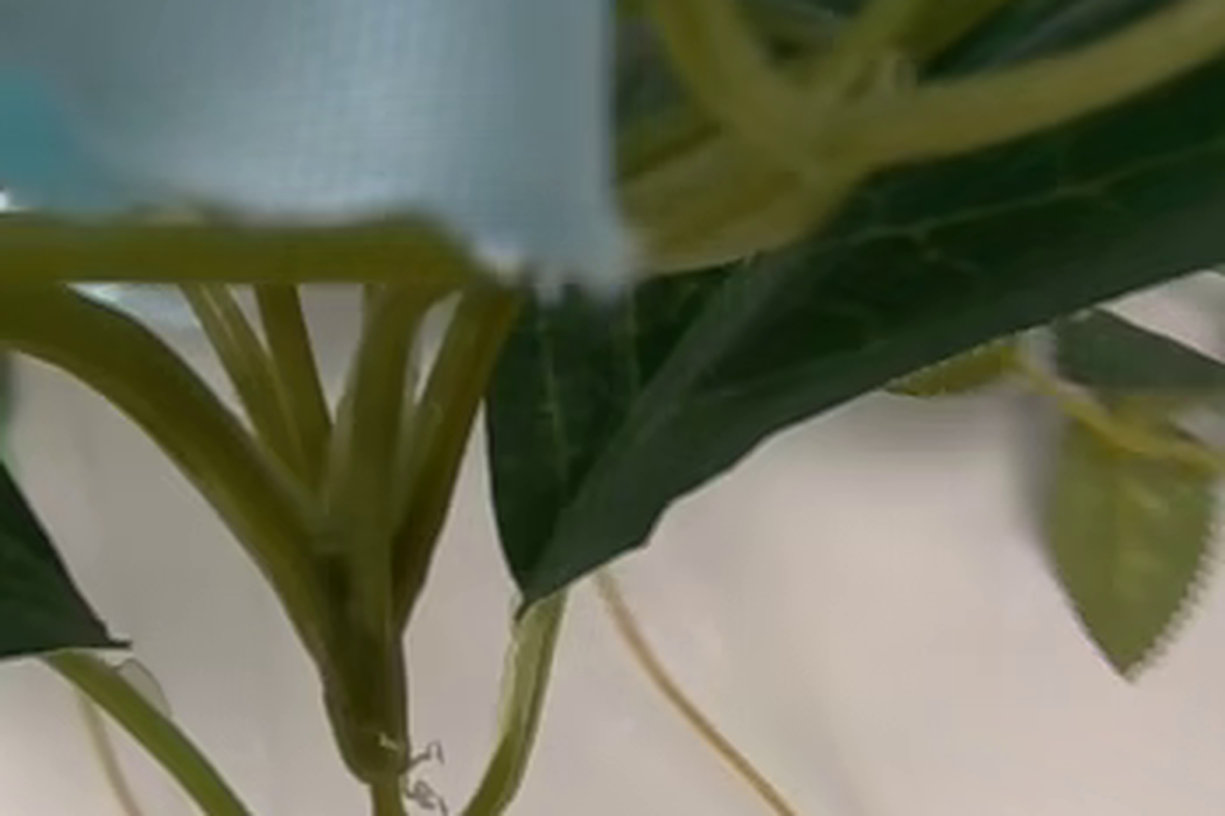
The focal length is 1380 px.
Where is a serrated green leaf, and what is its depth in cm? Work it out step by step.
Position in the image: (1132, 551)
Endpoints: (1086, 629), (1151, 459)
Span in pixels = √((1151 - 1086)² + (629 - 459)²) = 182 px
Physical span ≈ 3.7 cm
Depth = focal length · physical span / span in pixels = 1380 · 3.7 / 182 = 28.1 cm
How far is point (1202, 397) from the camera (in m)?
0.254
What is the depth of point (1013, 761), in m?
0.293
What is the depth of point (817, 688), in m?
0.312
